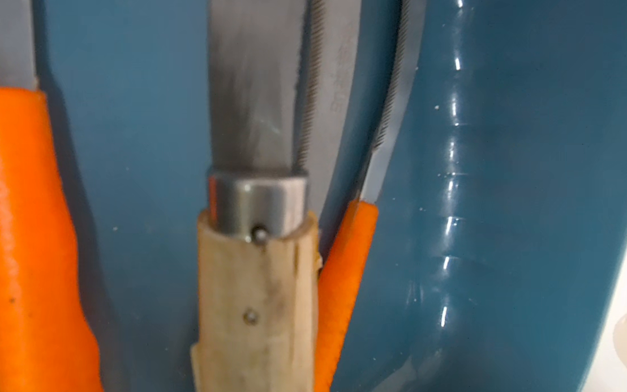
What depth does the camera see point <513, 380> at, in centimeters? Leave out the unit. 20
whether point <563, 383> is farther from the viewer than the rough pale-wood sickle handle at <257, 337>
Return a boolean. true
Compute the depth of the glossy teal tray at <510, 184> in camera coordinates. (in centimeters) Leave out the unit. 18
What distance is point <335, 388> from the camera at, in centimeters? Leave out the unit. 17
